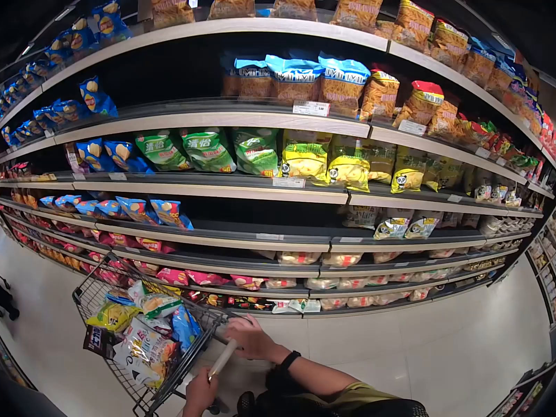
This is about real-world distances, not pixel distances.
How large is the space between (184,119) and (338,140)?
0.466 meters

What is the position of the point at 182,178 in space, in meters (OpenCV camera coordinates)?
(-0.340, -0.104, 0.708)

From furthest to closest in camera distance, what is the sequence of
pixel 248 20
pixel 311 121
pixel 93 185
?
pixel 93 185 → pixel 311 121 → pixel 248 20

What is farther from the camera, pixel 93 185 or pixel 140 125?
pixel 93 185

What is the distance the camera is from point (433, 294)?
1.410m

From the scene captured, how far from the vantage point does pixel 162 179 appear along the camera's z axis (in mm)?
703

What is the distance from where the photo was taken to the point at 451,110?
47.1cm

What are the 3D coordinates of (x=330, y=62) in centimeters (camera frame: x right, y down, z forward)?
(13.3, -36.1, 43.3)

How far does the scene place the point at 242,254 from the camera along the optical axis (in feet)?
3.313

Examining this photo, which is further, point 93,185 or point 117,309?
point 93,185

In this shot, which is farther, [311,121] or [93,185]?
[93,185]

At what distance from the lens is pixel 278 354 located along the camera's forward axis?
44.3cm

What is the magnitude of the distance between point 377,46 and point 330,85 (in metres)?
0.168

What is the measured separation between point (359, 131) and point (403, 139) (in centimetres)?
15.5

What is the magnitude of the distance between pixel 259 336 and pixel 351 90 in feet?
2.206

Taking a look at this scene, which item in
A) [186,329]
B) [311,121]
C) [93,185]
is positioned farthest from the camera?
[93,185]

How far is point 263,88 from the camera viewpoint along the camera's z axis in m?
0.511

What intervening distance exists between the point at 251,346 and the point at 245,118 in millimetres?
591

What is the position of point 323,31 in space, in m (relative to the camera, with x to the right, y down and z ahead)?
(0.103, -0.396, 0.350)

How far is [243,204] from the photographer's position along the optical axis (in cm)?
194.6

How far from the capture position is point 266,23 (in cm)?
34.4

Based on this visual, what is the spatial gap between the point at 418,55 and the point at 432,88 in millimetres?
110

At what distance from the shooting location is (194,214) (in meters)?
1.912
